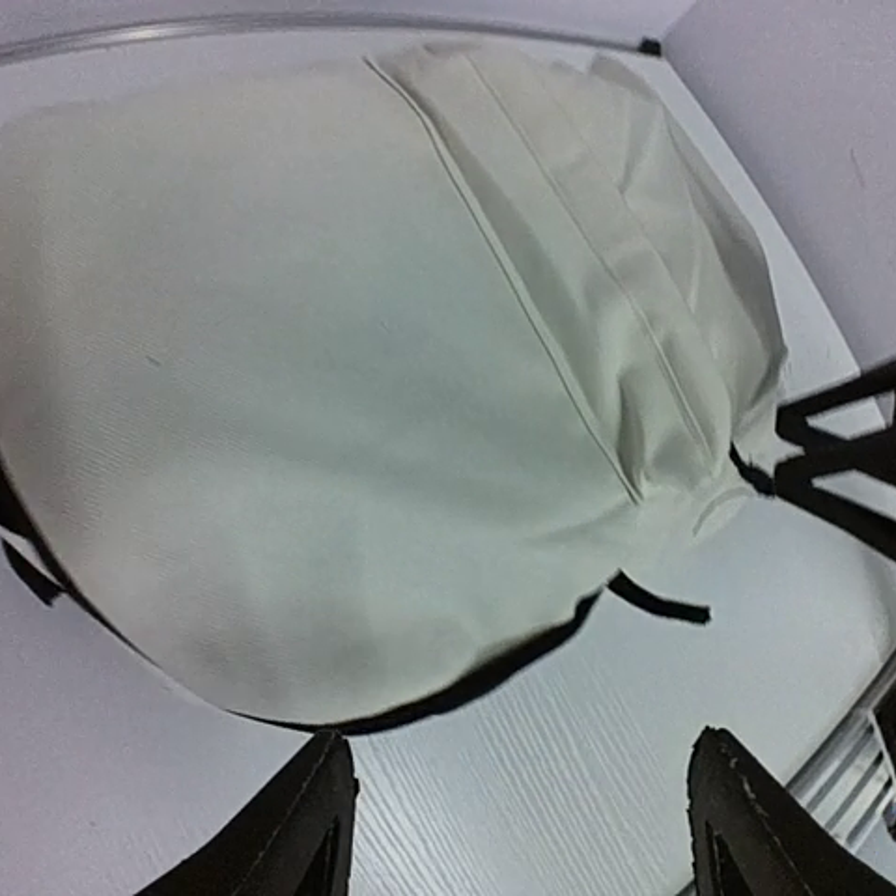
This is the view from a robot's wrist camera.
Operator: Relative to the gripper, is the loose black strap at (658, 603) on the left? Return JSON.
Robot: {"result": false}
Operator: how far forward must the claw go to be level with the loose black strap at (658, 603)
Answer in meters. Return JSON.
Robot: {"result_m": 0.257}
